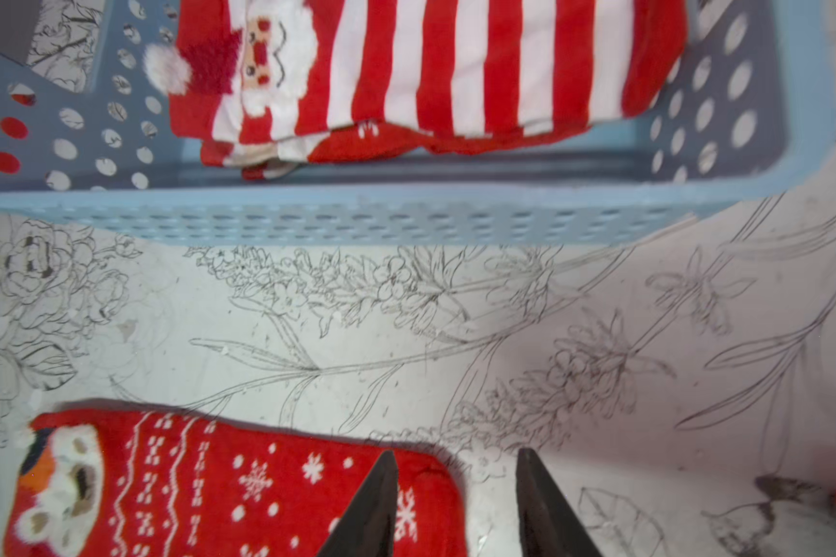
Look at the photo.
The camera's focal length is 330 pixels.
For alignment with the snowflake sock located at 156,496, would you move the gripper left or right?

Left

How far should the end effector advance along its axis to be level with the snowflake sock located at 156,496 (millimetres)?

41 millimetres

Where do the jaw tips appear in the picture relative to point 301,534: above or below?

Above

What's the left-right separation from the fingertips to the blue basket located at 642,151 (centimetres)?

Right 9.0 centimetres

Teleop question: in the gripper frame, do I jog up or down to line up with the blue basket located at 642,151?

Up

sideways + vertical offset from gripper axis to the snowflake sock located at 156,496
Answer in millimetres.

Left 155 millimetres, down 79 millimetres

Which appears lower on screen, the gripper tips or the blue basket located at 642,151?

The gripper tips

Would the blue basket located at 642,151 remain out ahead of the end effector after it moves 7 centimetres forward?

Yes

